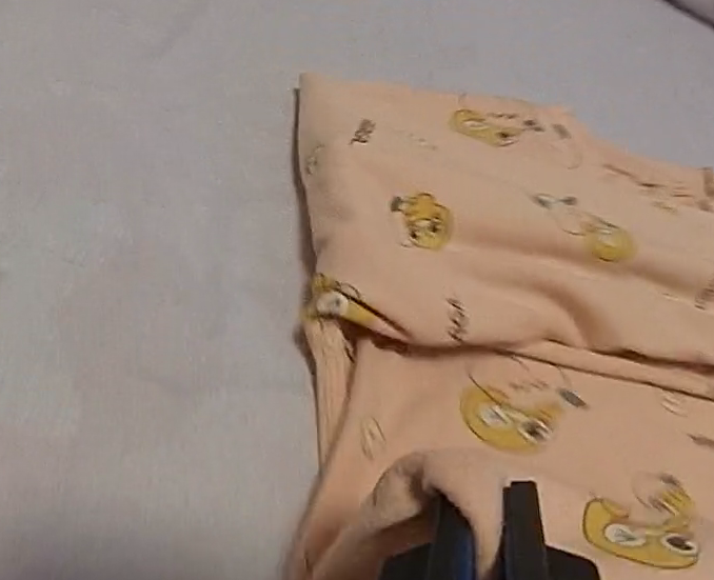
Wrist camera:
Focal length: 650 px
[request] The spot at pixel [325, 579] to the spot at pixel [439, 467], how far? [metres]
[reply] 0.04 m
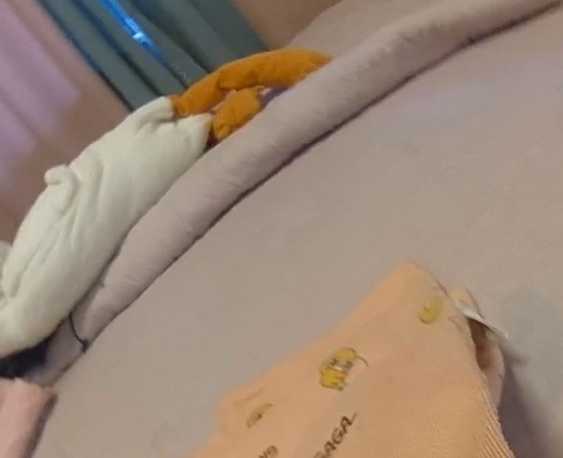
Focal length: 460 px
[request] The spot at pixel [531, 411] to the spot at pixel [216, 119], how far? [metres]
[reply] 0.75 m
